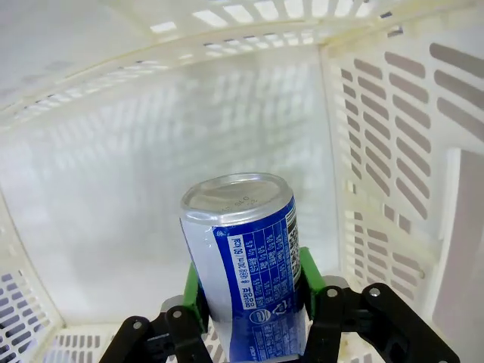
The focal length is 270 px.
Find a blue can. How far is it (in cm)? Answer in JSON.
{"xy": [246, 265], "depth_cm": 10.3}
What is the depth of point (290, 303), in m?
0.11
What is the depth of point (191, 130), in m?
0.20
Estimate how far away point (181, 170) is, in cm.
21.4
